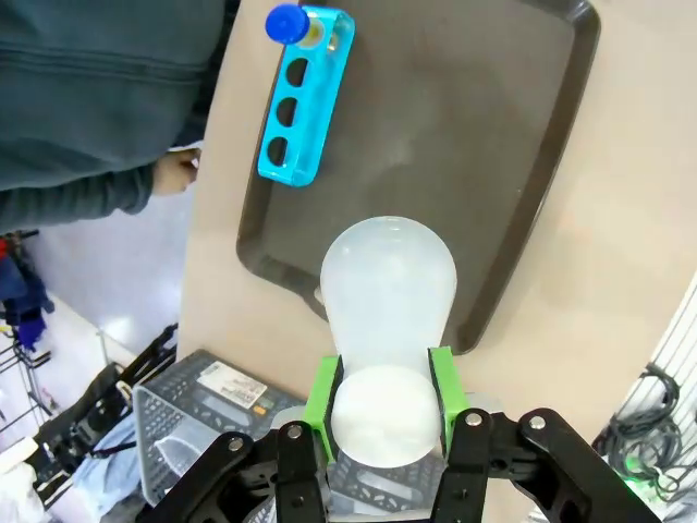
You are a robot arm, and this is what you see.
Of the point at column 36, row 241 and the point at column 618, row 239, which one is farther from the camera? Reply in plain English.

Of the point at column 618, row 239 and the point at column 36, row 241, the camera is farther from the point at column 36, row 241.

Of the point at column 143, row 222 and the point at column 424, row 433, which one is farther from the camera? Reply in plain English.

Of the point at column 424, row 433 and the point at column 143, row 222, the camera is farther from the point at column 143, row 222.

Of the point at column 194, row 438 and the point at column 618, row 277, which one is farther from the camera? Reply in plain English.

Of the point at column 618, row 277 and the point at column 194, row 438, the camera is farther from the point at column 194, row 438.

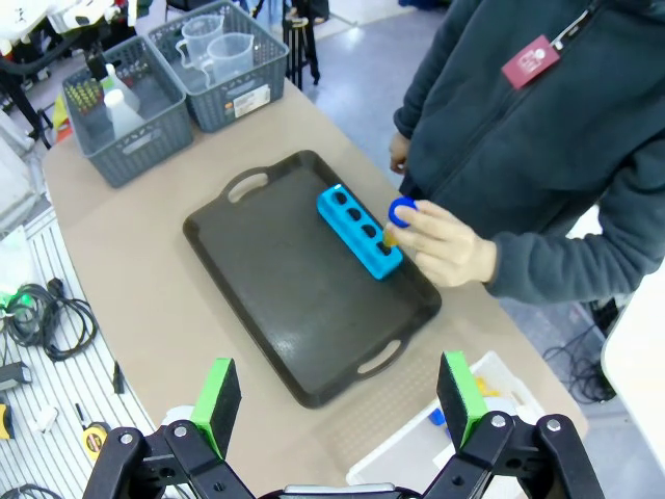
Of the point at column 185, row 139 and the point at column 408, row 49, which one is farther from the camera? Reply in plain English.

Of the point at column 408, row 49 and the point at column 185, row 139, the camera is farther from the point at column 408, row 49.

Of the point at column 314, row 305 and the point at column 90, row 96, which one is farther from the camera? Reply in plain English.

Of the point at column 90, row 96 and the point at column 314, row 305, the camera is farther from the point at column 90, row 96.

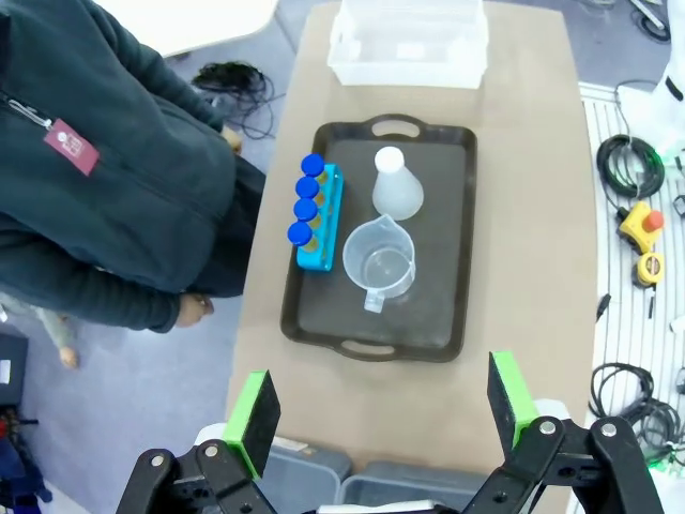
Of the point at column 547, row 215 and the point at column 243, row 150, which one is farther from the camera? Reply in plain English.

Of the point at column 243, row 150 and the point at column 547, row 215, the camera is farther from the point at column 243, row 150.

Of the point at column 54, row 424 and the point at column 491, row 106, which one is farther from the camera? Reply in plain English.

Of the point at column 491, row 106 and the point at column 54, row 424, the camera is farther from the point at column 54, row 424.

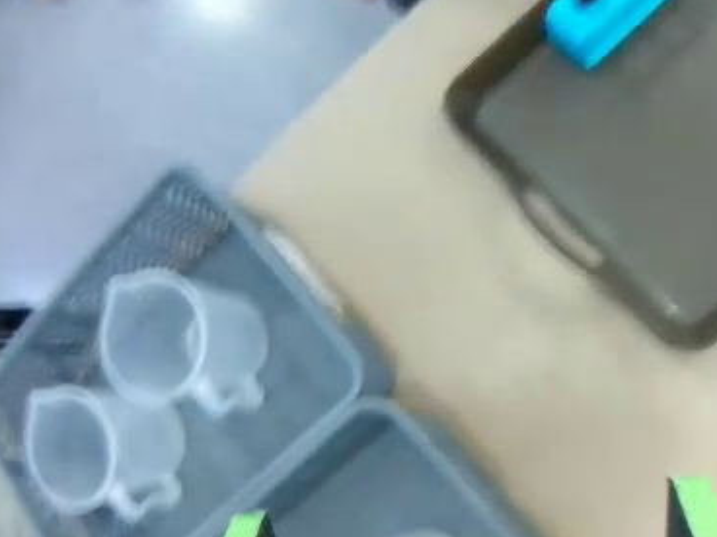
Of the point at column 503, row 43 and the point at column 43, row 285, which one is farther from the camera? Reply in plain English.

Of the point at column 43, row 285 and the point at column 503, row 43, the camera is farther from the point at column 43, row 285.

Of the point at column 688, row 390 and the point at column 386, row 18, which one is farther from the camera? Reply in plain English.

Of the point at column 386, row 18 and the point at column 688, row 390, the camera is farther from the point at column 386, row 18.

